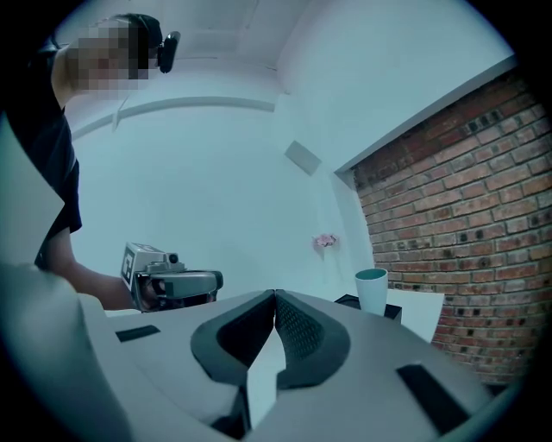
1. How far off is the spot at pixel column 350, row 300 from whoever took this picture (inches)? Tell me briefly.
The spot at pixel column 350, row 300 has a depth from the camera of 13.7 in.
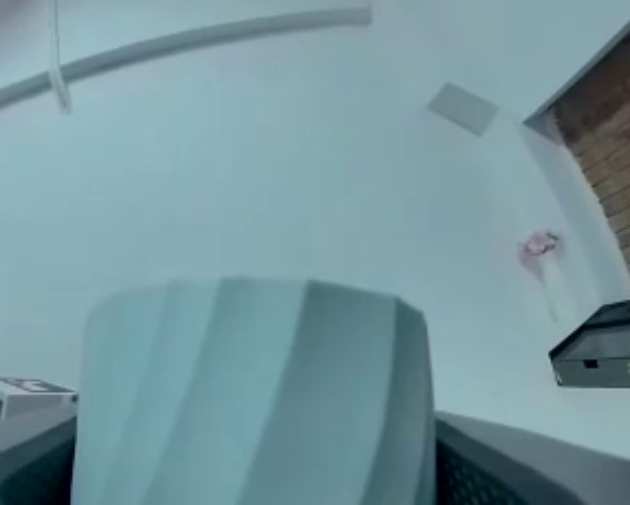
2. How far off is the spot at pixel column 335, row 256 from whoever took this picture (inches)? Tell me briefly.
The spot at pixel column 335, row 256 has a depth from the camera of 34.7 in.
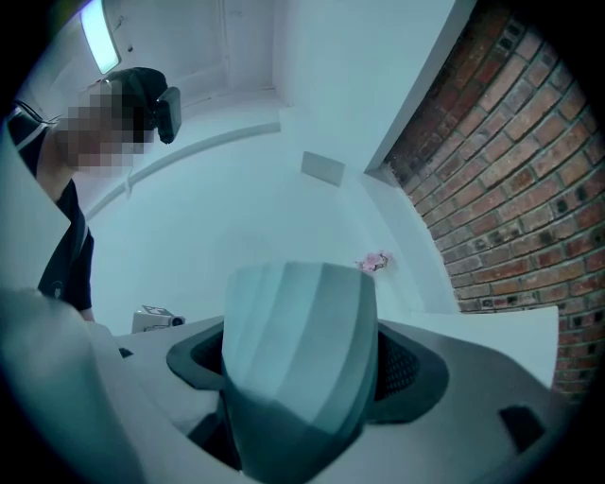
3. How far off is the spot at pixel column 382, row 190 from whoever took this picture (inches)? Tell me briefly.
The spot at pixel column 382, row 190 has a depth from the camera of 22.4 in.
